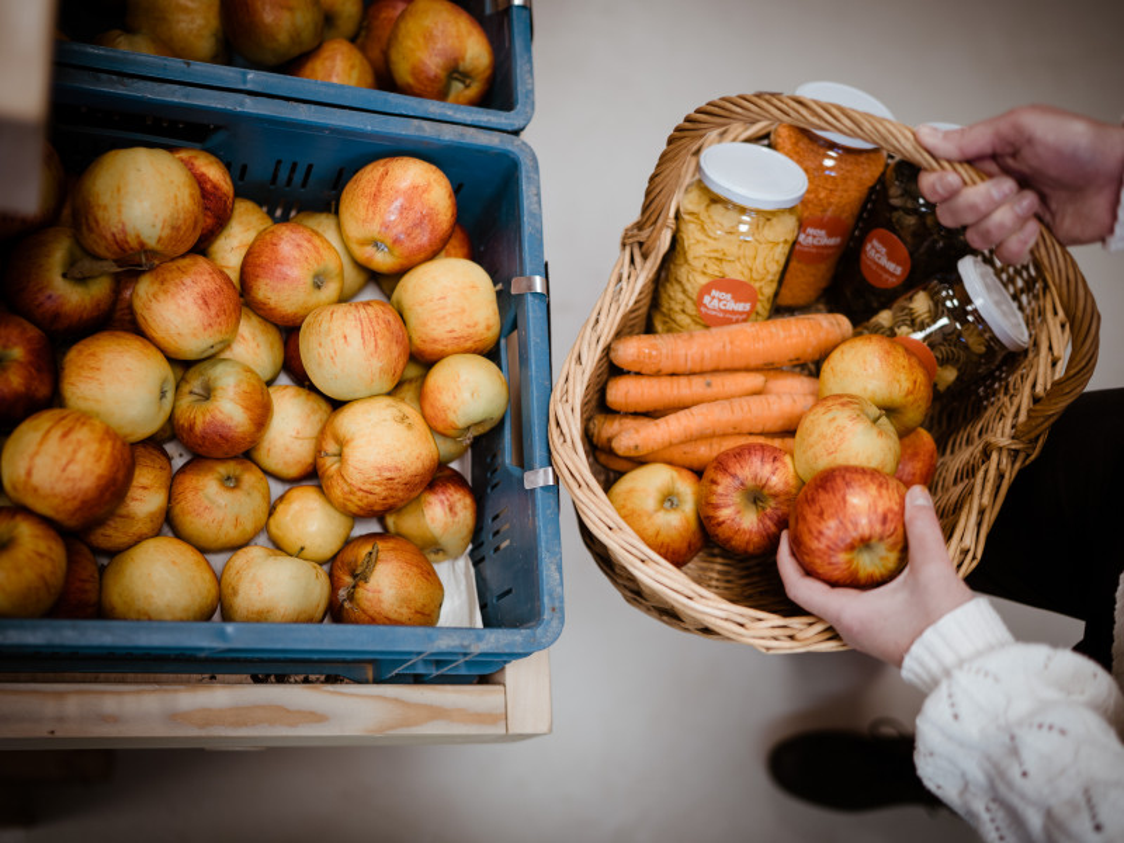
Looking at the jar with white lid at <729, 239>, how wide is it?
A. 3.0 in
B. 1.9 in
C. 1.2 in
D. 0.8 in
A
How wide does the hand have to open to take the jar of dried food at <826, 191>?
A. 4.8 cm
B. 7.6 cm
B
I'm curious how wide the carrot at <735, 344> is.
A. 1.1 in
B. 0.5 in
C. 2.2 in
A
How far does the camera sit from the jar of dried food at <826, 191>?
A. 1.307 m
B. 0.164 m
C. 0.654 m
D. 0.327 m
C
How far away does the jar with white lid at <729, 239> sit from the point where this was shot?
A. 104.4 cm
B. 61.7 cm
B
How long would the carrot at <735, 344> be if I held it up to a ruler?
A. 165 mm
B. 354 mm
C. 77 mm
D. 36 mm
A
